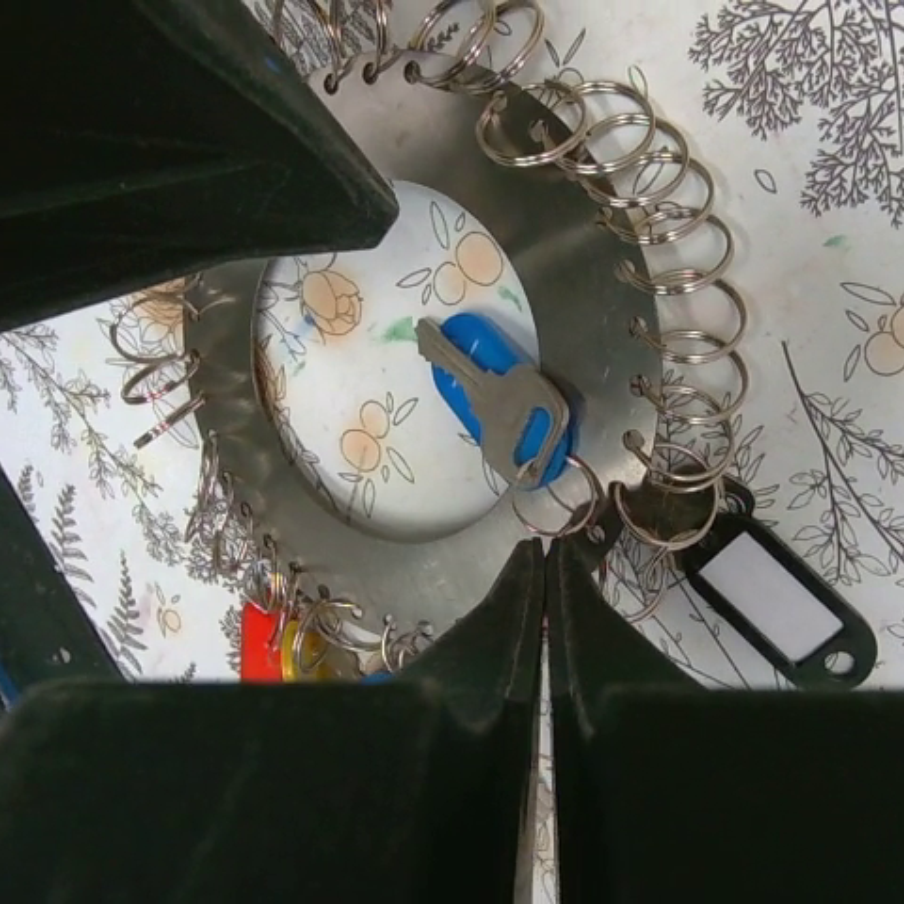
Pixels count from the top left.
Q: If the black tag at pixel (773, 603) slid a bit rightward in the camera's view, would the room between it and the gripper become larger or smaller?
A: Larger
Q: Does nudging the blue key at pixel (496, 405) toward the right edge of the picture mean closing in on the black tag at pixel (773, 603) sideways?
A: Yes
